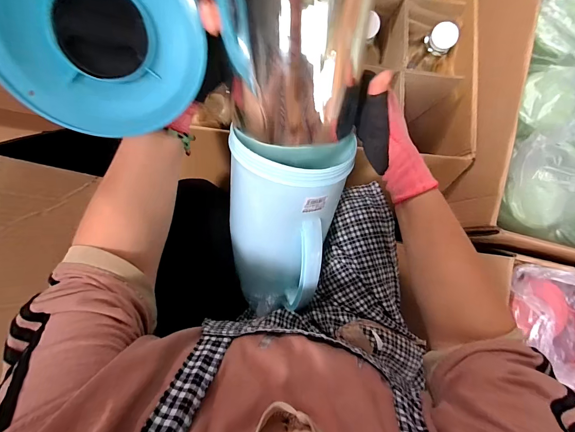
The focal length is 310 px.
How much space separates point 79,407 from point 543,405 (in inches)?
12.73

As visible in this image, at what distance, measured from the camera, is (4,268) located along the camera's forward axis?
399 millimetres

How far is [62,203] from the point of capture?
1.497ft

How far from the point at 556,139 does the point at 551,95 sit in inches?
2.90

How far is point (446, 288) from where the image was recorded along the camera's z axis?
314mm

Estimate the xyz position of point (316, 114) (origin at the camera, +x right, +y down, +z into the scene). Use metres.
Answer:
(0.029, -0.102, 0.306)

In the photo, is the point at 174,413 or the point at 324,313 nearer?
the point at 174,413

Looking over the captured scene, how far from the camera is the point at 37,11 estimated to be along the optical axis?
213mm

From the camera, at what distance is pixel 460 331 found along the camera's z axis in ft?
1.007

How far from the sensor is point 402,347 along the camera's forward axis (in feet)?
1.385

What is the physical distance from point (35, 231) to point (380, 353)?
506 mm

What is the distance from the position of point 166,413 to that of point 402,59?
1.995ft

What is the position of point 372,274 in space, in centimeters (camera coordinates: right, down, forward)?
(11.9, 8.1, 42.8)

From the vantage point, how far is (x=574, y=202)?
499 millimetres

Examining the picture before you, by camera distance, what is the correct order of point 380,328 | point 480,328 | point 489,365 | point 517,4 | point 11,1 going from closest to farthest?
point 11,1 → point 489,365 → point 480,328 → point 380,328 → point 517,4

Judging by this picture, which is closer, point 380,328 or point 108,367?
point 108,367

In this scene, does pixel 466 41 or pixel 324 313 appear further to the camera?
pixel 466 41

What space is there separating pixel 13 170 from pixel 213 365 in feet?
1.228

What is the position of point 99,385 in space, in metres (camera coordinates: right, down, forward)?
(-0.122, 0.110, 0.198)

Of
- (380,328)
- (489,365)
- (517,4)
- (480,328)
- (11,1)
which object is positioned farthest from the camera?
(517,4)

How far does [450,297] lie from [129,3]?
0.392 metres

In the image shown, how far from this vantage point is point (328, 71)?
0.281 m

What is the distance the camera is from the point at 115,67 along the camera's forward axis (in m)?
0.250
